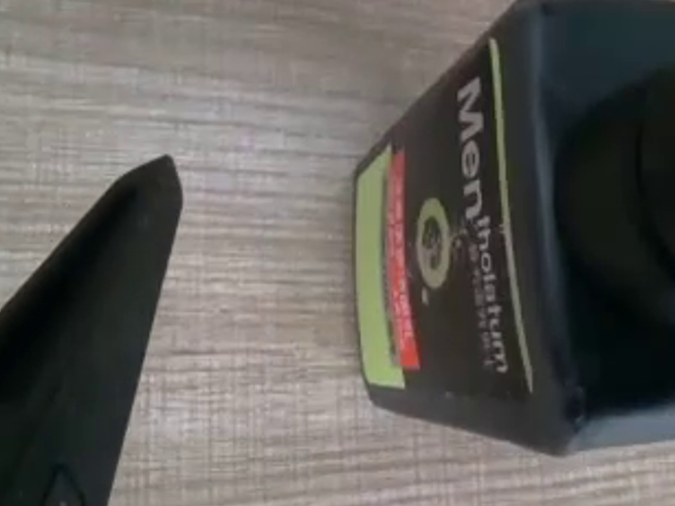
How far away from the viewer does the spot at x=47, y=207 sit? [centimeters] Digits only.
17.0
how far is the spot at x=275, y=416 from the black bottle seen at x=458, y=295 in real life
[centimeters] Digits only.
7.0
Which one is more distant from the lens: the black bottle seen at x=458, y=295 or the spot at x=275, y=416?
spot at x=275, y=416
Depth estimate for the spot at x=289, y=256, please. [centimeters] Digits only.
18.0
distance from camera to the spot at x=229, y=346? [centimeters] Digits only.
17.4
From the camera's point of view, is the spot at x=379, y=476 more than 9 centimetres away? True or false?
true
